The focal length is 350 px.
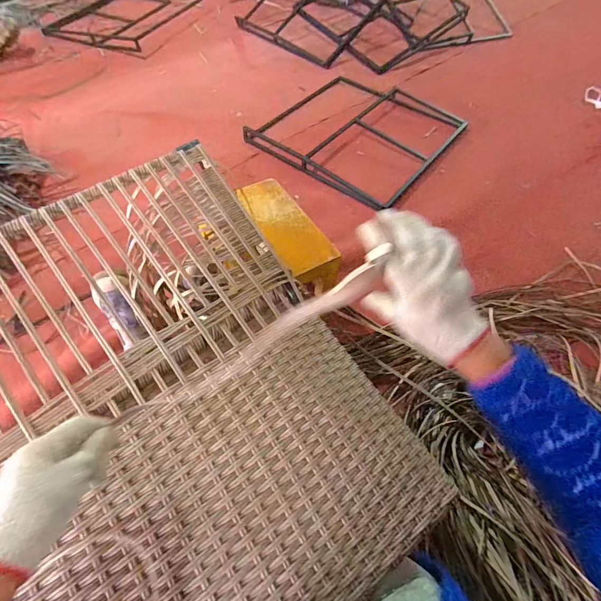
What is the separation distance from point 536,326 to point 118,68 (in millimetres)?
1999

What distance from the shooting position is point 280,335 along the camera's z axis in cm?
50.4

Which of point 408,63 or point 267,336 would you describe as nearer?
point 267,336

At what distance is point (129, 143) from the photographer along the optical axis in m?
1.381

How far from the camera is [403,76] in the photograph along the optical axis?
1737 millimetres

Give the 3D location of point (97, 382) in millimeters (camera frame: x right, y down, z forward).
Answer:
(-258, 105, 444)

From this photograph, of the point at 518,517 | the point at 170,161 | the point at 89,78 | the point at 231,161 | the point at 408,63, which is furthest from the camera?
the point at 408,63

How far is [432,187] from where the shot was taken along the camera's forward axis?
1.322 meters

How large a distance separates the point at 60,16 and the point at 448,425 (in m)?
2.684

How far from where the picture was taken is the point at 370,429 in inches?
18.54

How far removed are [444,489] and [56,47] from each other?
7.861 ft

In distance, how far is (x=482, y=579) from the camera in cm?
61.3

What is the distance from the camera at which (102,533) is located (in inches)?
15.22

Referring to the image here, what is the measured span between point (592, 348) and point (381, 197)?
29.95 inches

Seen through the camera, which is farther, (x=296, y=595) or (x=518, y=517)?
(x=518, y=517)

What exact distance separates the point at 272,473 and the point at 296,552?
88 millimetres

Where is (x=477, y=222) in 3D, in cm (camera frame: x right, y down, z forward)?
(61.6, -27.2, 121.5)

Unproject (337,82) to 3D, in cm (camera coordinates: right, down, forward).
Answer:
(16.5, -98.4, 157.0)

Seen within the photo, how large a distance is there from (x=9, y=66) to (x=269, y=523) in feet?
7.377

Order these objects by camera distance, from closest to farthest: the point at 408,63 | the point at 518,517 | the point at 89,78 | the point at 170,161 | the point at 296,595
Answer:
the point at 296,595
the point at 170,161
the point at 518,517
the point at 89,78
the point at 408,63

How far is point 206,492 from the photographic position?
1.361ft

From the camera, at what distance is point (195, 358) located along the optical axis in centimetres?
46.6

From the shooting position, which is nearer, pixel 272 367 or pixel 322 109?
pixel 272 367
